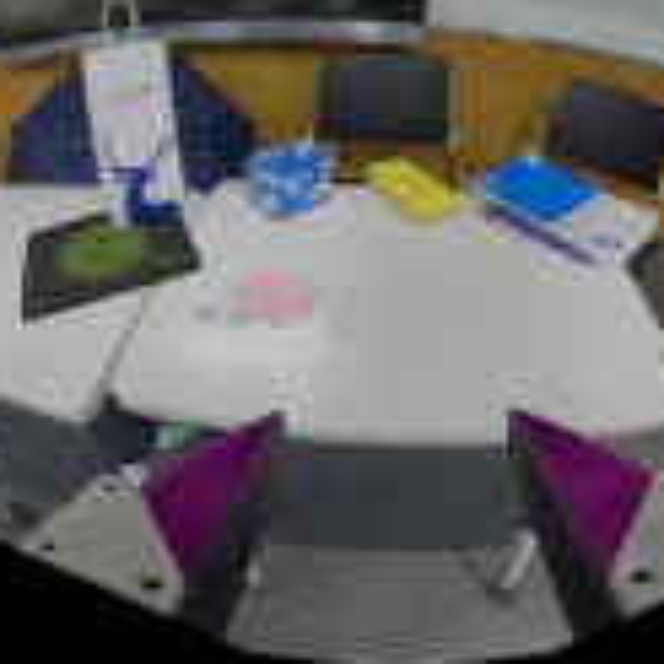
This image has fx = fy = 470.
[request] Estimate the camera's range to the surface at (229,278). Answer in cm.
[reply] 64.7 cm.
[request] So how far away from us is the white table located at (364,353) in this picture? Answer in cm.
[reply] 54.8 cm.
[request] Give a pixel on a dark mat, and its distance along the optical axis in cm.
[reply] (94,267), 64.9 cm
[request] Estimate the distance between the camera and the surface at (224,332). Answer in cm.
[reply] 53.8 cm.
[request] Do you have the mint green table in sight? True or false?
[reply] False.
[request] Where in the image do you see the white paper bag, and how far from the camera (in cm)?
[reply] (132,116), 61.8 cm
